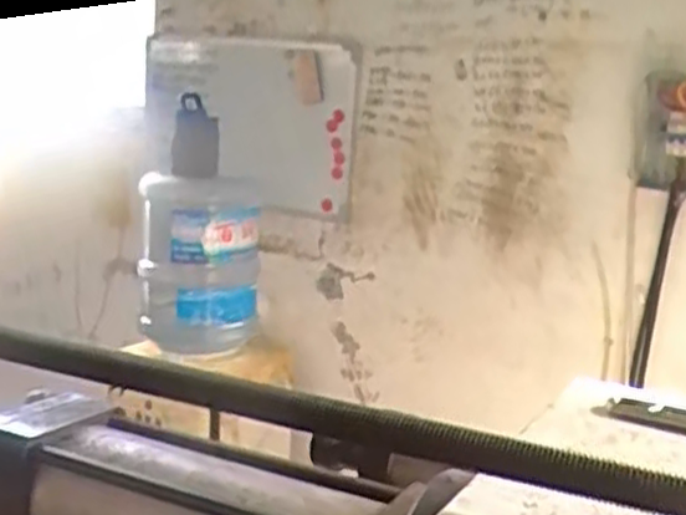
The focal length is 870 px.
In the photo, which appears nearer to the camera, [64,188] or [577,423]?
[577,423]

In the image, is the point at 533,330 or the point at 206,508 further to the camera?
the point at 533,330

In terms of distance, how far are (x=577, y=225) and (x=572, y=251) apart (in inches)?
1.96

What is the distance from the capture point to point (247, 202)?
5.193 ft

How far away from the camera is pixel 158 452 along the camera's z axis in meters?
0.635

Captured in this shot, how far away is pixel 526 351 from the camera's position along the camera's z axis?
1668 mm

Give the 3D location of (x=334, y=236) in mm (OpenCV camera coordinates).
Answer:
(-17, -43, 1808)

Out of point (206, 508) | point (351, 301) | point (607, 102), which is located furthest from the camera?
point (351, 301)

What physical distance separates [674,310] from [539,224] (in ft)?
0.958

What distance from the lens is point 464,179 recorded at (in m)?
1.655

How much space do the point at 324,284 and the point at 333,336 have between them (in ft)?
0.374

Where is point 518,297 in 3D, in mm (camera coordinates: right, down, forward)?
(342, 79, 1670)

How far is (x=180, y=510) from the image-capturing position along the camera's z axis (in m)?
0.574

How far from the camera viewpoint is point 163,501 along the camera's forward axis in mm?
577

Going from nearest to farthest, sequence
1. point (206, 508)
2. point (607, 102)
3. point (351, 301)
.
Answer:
point (206, 508) → point (607, 102) → point (351, 301)

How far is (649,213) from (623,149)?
0.126 metres

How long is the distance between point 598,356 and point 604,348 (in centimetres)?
2.0

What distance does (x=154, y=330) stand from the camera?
1.677 meters

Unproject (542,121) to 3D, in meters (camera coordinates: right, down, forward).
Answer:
(0.373, -0.255, 1.608)

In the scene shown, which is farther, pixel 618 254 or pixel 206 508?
pixel 618 254

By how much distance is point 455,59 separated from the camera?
1.679 m

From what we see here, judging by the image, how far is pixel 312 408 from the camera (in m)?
0.523

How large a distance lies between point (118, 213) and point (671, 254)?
1.065 m
